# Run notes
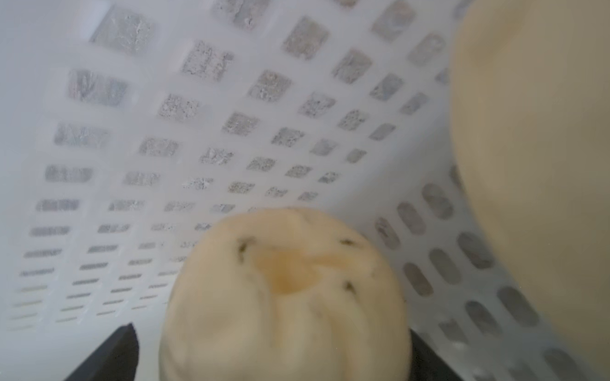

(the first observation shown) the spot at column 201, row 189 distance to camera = 8.3 cm.
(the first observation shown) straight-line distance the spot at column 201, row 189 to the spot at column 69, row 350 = 10.1 cm.
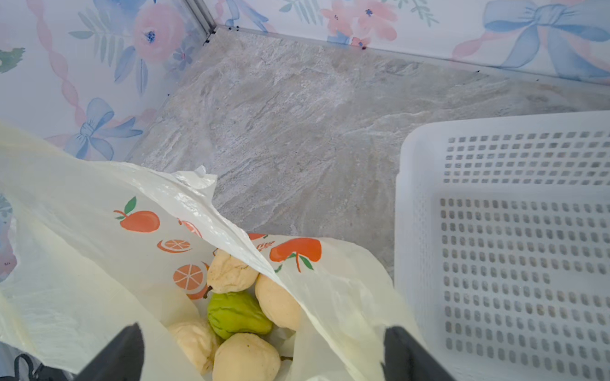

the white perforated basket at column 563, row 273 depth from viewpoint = 38.4 cm.
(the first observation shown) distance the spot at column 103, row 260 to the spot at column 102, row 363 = 3.4 cm.
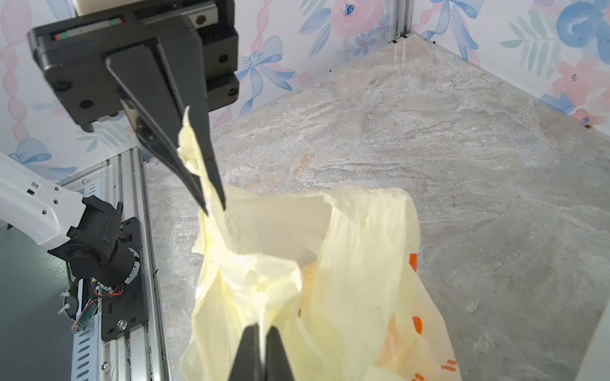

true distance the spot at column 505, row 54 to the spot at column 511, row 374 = 51.3 cm.
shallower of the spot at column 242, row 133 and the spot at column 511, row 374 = The spot at column 511, row 374.
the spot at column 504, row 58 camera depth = 62.5 cm.
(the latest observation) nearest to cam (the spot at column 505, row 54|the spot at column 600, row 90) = The spot at column 600, row 90.
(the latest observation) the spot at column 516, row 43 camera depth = 59.1 cm.
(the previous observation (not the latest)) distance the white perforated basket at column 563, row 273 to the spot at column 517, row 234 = 5.3 cm.
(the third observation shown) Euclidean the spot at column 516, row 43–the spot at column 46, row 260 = 93.9 cm.
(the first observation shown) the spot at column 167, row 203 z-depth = 8.3 cm.
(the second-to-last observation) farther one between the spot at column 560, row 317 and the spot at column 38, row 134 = The spot at column 38, row 134.
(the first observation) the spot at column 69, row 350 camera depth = 12.3 cm.
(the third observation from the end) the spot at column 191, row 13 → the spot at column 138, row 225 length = 6.1 cm.
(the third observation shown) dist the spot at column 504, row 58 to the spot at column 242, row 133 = 53.0 cm.
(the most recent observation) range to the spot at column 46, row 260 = 53.3 cm.
